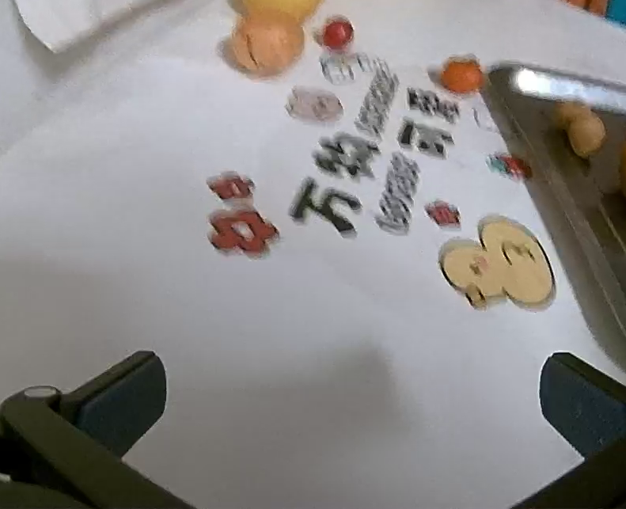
Looking through the camera, the surface at (x=239, y=1) is about 45.5 cm away.
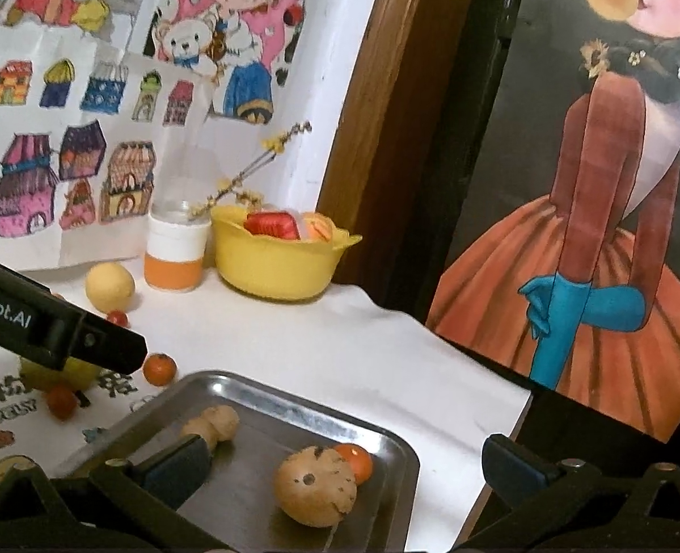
Looking through the camera, the surface at (x=105, y=451) is about 22.8 cm away.
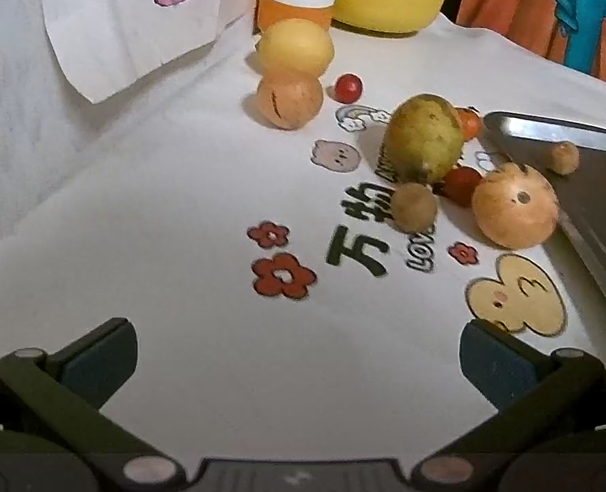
Looking through the camera, the surface at (x=78, y=257) is about 22.4 cm away.
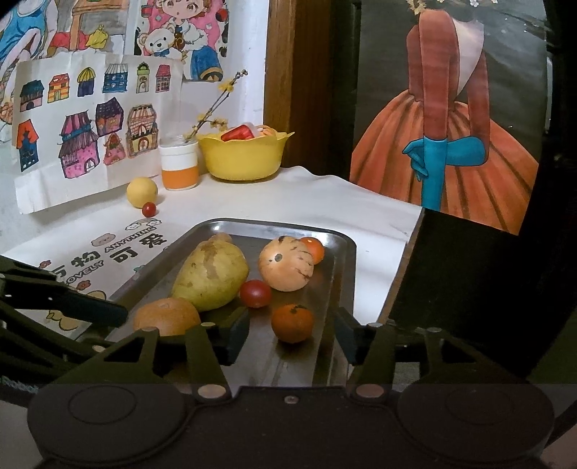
Looking through the camera, the surface at (x=104, y=63) is about 30.1 cm away.
